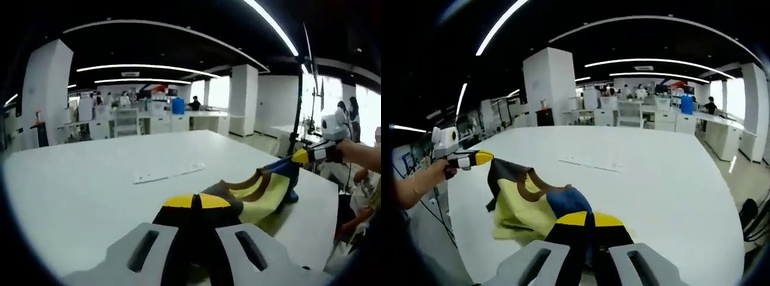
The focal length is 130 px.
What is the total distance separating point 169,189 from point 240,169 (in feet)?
1.013

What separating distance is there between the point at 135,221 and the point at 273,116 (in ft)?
16.496

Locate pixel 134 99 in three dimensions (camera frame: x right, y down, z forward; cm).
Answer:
(-289.9, -192.6, 520.1)

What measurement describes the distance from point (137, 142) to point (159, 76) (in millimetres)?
5853

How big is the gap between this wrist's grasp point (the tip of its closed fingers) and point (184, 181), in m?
0.314

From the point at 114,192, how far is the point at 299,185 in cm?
68.1

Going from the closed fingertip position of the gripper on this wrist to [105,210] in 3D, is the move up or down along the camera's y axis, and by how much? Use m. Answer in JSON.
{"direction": "down", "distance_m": 0.137}

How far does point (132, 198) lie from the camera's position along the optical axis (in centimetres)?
30.8

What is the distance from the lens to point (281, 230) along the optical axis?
200 millimetres

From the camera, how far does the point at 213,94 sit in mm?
5569

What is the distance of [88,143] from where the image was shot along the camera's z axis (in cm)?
64.9

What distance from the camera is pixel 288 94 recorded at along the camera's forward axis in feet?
11.105

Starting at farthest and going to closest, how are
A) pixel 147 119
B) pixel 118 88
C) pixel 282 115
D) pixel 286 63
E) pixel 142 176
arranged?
pixel 118 88, pixel 282 115, pixel 286 63, pixel 147 119, pixel 142 176

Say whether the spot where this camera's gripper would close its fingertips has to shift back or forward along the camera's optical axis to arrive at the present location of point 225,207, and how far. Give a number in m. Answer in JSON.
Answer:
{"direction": "back", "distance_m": 0.042}

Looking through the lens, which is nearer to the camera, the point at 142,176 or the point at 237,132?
the point at 142,176

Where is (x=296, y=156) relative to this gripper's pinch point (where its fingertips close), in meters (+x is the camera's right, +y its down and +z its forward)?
(0.251, -0.013, 0.113)

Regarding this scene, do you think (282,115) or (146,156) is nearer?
(146,156)

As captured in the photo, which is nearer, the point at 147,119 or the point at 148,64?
the point at 147,119

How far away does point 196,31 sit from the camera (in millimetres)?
2060

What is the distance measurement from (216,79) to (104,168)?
5.858m

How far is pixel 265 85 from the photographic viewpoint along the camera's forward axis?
410.6 centimetres

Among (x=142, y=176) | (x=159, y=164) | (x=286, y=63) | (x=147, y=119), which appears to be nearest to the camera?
(x=142, y=176)

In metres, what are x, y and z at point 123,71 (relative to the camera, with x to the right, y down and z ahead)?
(-3.250, -3.092, 4.353)

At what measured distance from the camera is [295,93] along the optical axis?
3139mm

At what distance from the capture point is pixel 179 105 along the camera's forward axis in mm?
2595

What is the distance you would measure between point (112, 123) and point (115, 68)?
3.688m

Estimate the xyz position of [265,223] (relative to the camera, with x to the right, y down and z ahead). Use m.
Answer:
(0.177, 0.209, 0.235)
